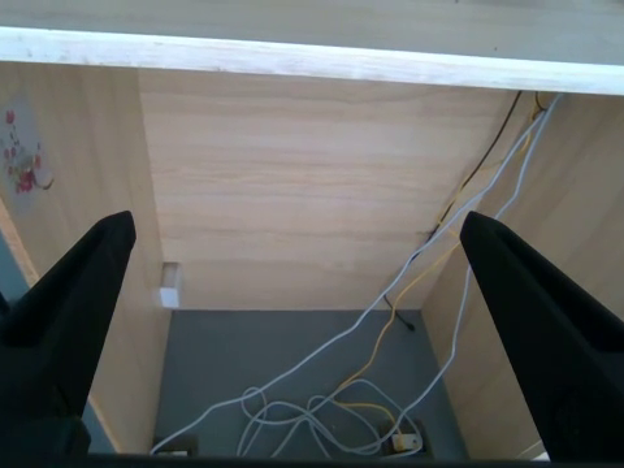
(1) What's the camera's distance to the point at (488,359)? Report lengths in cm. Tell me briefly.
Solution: 104.4 cm from the camera.
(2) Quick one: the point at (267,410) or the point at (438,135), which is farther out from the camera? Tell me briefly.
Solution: Looks like the point at (267,410).
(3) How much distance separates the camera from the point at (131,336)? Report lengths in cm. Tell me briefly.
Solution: Looks like 79.8 cm.
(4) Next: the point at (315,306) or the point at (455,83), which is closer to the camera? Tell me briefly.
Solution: It's the point at (455,83).
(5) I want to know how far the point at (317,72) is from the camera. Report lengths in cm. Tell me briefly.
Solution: Somewhere near 28.9 cm.
